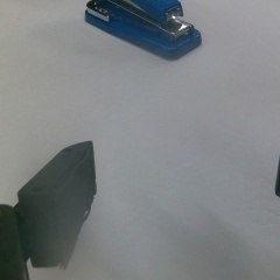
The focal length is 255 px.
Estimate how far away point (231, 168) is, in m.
0.154
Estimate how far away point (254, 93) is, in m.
0.198
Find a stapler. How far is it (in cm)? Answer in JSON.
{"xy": [142, 26], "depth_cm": 24.3}
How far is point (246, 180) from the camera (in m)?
0.149
